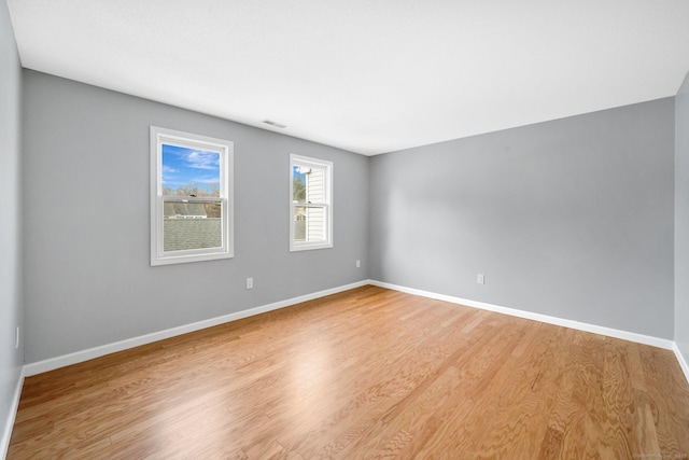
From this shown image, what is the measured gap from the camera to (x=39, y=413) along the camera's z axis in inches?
71.3

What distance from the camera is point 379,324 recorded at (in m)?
3.36

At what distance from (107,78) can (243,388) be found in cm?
278

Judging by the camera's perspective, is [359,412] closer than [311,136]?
Yes

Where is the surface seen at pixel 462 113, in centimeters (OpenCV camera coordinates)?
(133, -131, 319)

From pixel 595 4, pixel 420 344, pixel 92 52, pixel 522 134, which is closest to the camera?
pixel 595 4

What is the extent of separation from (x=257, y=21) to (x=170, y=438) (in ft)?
8.17

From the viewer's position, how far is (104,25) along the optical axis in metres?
1.76

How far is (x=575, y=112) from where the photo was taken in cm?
316

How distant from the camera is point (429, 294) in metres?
4.54

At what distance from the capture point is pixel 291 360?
8.21 feet

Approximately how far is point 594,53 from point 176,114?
146 inches

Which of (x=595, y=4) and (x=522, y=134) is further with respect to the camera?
(x=522, y=134)

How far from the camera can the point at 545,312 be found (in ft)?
11.4

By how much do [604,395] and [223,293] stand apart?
3.60m

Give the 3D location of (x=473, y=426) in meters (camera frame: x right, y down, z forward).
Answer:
(0.78, 1.19, 1.72)

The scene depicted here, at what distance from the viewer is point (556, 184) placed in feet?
11.1

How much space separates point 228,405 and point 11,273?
1.59 meters

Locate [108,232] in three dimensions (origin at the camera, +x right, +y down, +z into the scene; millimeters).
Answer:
(-2178, 20, 2607)

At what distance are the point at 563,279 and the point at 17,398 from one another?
5.04 meters

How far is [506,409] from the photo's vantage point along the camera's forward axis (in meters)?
1.87

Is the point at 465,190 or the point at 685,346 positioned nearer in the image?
the point at 685,346

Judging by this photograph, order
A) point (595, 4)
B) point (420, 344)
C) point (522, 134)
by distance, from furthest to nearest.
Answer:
point (522, 134) > point (420, 344) > point (595, 4)
